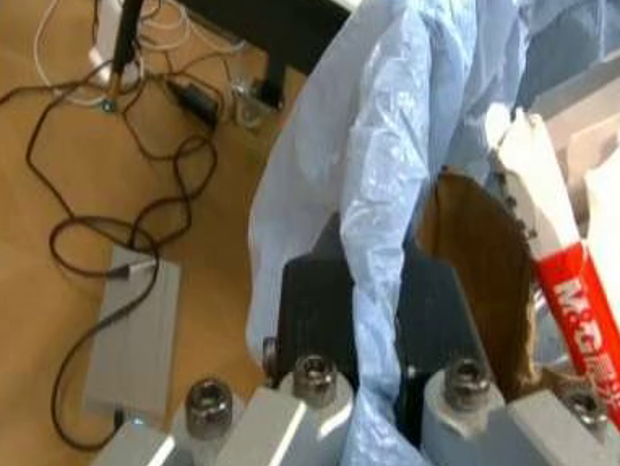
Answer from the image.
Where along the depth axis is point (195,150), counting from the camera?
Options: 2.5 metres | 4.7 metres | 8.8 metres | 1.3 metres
1.3 metres

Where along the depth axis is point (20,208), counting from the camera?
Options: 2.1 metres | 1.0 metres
1.0 metres

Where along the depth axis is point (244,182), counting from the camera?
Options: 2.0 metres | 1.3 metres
1.3 metres

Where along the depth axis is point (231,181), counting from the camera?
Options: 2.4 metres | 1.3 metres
1.3 metres

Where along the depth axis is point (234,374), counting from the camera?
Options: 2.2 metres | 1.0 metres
1.0 metres

